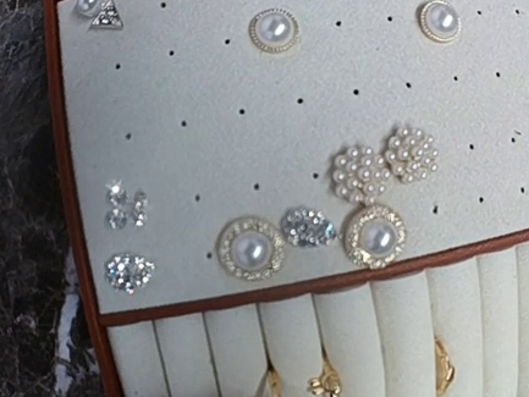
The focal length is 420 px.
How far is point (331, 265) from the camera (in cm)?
9.9
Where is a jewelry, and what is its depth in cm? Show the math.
Location: (376, 230)
Edges: (351, 260), (396, 215)
Span in pixels = sqrt((396 - 351)^2 + (260 - 215)^2) = 64 px
Real span: about 1.6 cm
Distance = focal length * real span / span in pixels = 420 * 1.6 / 64 = 10.5 cm
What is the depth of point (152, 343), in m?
0.102
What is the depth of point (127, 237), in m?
0.101
